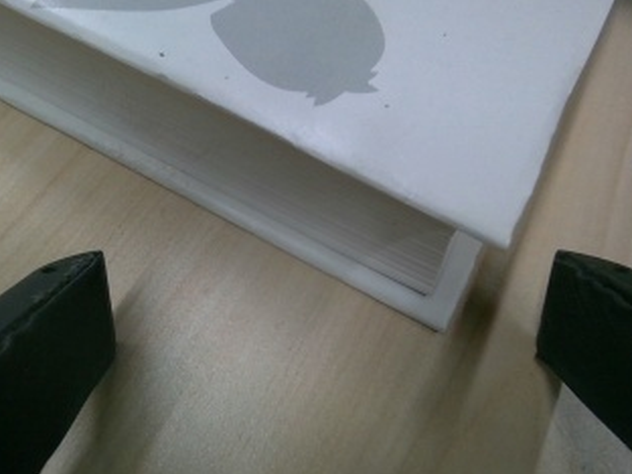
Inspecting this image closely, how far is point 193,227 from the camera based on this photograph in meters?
0.110

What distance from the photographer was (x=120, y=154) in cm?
11.7

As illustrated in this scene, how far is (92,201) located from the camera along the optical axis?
0.111m

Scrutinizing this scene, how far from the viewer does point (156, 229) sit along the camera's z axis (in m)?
0.109

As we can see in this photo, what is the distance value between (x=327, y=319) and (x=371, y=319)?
10 mm

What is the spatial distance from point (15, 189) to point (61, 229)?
19 mm

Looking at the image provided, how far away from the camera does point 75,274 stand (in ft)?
0.238

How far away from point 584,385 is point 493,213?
0.037 meters

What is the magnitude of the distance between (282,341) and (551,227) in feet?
0.249

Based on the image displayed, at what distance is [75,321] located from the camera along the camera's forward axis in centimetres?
7.1

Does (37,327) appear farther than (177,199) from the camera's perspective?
No

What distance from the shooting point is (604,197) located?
0.124m

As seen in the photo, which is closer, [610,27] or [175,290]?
[175,290]

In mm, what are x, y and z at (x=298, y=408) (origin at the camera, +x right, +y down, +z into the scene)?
(-4, 36, 92)

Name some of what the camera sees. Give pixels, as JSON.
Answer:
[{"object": "book", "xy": [418, 108]}]

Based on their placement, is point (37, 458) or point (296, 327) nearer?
point (37, 458)

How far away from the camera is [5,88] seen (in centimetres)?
12.5

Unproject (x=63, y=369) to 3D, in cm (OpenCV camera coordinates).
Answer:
(-4.1, 2.1, 6.8)
